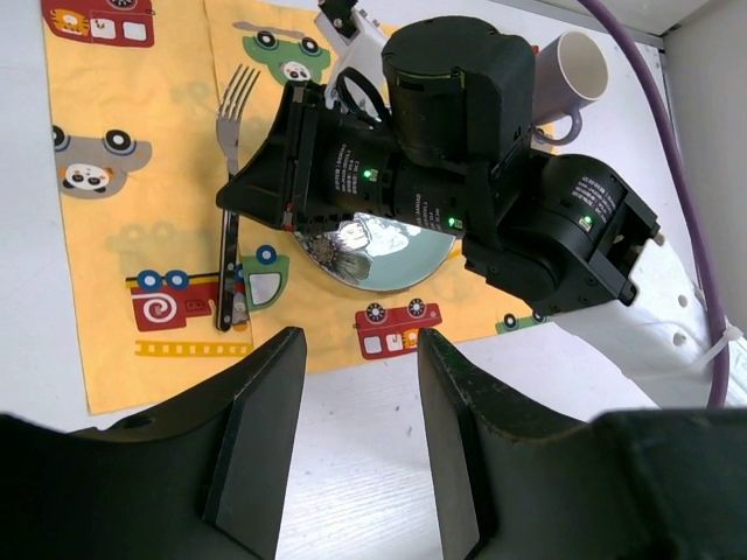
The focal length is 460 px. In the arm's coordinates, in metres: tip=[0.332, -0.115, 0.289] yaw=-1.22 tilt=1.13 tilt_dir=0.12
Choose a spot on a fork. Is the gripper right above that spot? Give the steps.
Fork: at (239, 88)
Where the gripper would land: (232, 358)
Offset right in the image ≈ -0.008 m
Offset up in the image ≈ 0.250 m
Image right, in the arm's axes = (cos(yaw), sin(yaw)) = (cos(-1.22), sin(-1.22)) = (0.344, -0.939)
Image up, in the arm's axes = (-sin(yaw), cos(yaw)) = (0.939, 0.344)
Move = offset right × image right + offset up × image up = -0.008 × (0.344, -0.939) + 0.250 × (0.939, 0.344) = (0.232, 0.094) m
Target = tip + move = (0.332, -0.115) + (0.232, 0.094) = (0.564, -0.021) m
Length of the move = √(0.232² + 0.094²) = 0.250 m
Lined up (within 0.02 m)? 0.250 ≥ 0.02, so no
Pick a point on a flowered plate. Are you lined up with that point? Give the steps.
Flowered plate: at (375, 253)
Where the gripper would land: (232, 358)
Offset right in the image ≈ 0.132 m
Offset up in the image ≈ 0.105 m
Image right, in the arm's axes = (cos(yaw), sin(yaw)) = (cos(-1.22), sin(-1.22)) = (0.344, -0.939)
Image up, in the arm's axes = (-sin(yaw), cos(yaw)) = (0.939, 0.344)
Move = offset right × image right + offset up × image up = 0.132 × (0.344, -0.939) + 0.105 × (0.939, 0.344) = (0.144, -0.088) m
Target = tip + move = (0.332, -0.115) + (0.144, -0.088) = (0.476, -0.203) m
Length of the move = √(0.144² + (-0.088)²) = 0.169 m
Lined up (within 0.02 m)? 0.169 ≥ 0.02, so no
